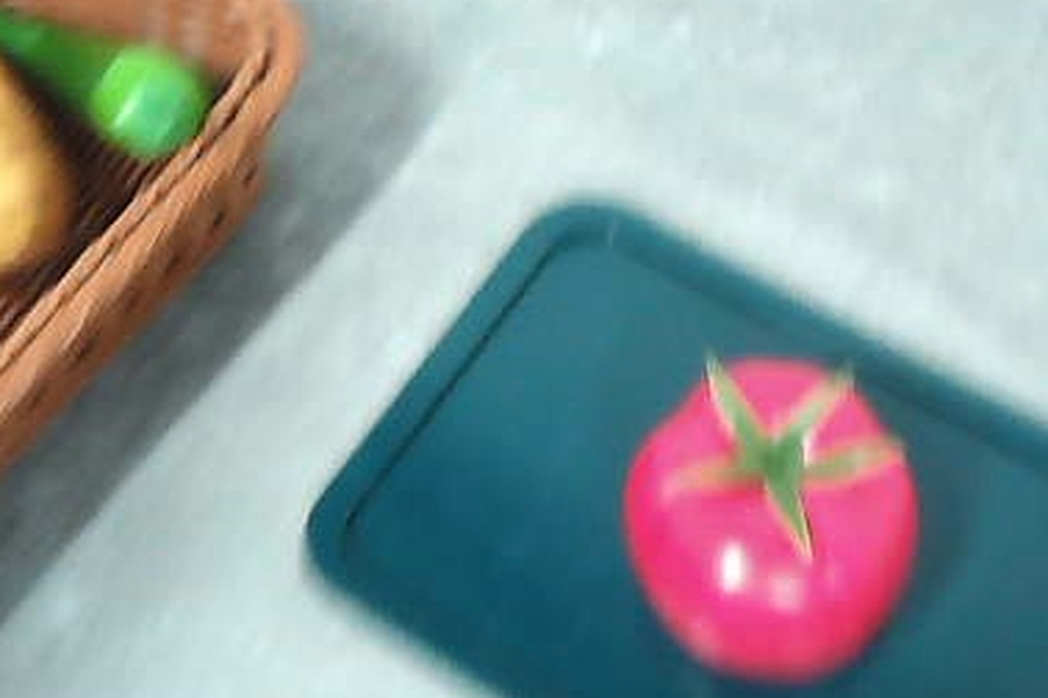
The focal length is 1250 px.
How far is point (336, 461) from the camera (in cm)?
40.1
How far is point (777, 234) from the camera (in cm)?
41.3
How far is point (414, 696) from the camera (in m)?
0.37
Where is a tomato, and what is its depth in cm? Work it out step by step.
Position in the image: (769, 497)
Edge pixels: (770, 361), (770, 679)
Apparent size = 679 - 361 = 318 px
True size ≈ 8.4 cm
Distance = focal length × true size / apparent size = 1250 × 8.4 / 318 = 33.0 cm
